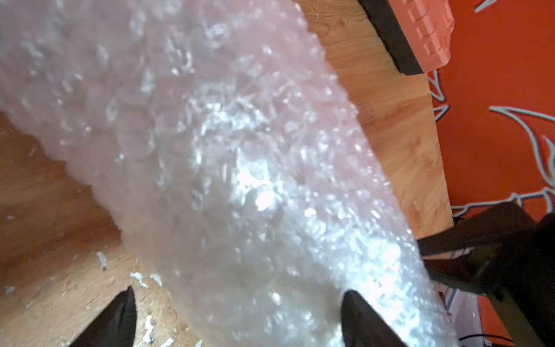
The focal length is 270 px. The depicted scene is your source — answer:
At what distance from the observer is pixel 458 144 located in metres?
0.581

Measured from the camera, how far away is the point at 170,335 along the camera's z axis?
0.145 metres

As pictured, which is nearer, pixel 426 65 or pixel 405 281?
pixel 405 281

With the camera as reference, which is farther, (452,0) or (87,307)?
(452,0)

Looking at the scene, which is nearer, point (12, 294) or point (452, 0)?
point (12, 294)

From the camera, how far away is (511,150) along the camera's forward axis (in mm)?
538

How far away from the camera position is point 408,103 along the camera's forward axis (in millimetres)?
418

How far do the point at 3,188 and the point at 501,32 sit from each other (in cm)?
66.4

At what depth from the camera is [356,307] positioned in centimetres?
9.2

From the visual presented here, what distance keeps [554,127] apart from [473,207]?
0.178 m

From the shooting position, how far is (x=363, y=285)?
121 millimetres

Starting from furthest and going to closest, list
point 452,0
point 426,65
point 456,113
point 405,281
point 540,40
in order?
point 456,113, point 452,0, point 540,40, point 426,65, point 405,281

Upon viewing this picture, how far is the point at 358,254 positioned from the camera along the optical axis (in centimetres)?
11.9

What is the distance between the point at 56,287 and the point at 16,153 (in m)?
0.056

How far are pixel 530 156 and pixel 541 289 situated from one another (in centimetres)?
44.6

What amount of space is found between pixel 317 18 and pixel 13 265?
27.6cm

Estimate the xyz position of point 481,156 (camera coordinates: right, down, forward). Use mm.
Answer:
(378, -34, 567)

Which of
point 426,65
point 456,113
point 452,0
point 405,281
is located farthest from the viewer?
point 456,113

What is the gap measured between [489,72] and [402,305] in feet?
1.781

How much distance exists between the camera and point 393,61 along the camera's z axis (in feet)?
1.266

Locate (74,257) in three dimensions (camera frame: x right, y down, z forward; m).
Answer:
(-0.091, 0.035, 0.111)

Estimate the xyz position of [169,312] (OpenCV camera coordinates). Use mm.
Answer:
(-60, 71, 144)

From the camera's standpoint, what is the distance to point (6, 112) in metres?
0.092
